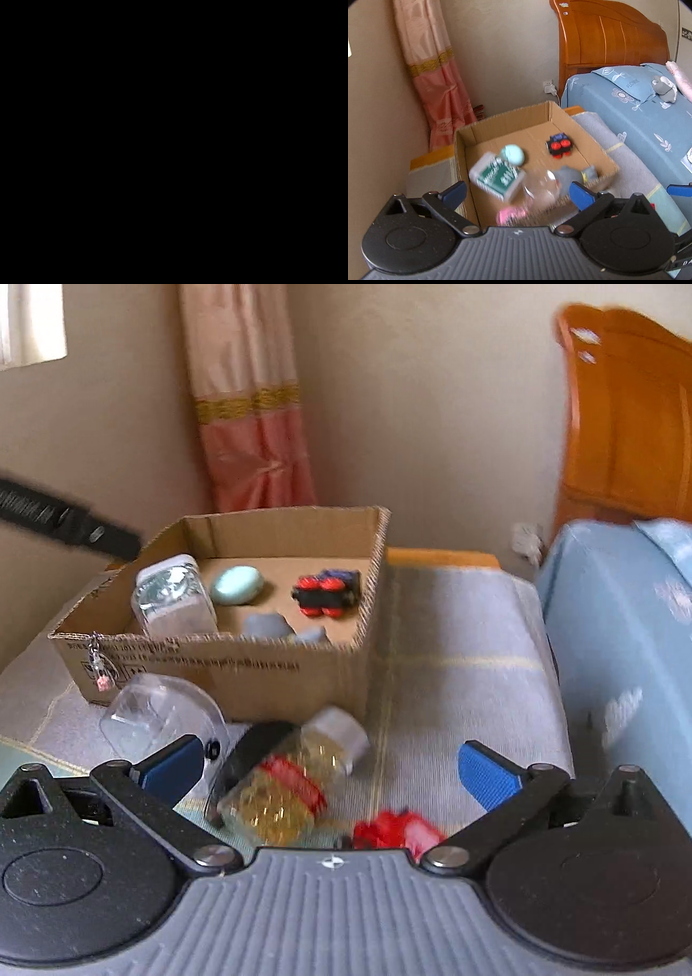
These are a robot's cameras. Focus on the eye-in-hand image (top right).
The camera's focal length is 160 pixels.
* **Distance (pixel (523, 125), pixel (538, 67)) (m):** 0.858
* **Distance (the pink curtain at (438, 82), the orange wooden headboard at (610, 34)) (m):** 1.224
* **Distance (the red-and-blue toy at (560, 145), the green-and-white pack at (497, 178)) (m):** 0.140
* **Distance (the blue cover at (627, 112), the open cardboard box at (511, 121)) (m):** 0.622
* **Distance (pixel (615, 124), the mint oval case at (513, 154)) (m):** 0.611
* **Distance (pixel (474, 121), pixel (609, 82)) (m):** 0.905
